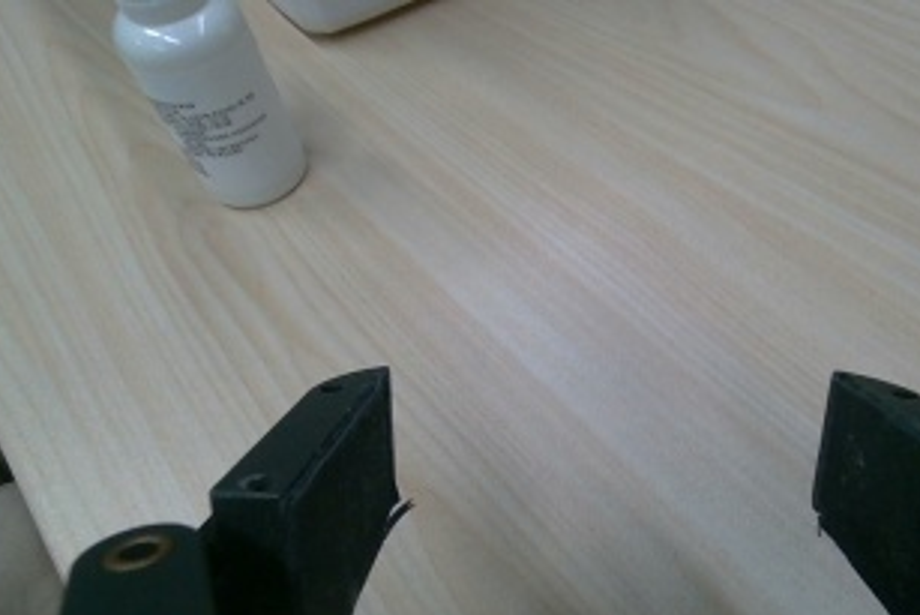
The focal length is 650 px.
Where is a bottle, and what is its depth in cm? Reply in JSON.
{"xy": [214, 97], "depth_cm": 16.4}
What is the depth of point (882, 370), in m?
0.155
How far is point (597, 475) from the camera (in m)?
0.145
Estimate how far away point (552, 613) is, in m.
0.130
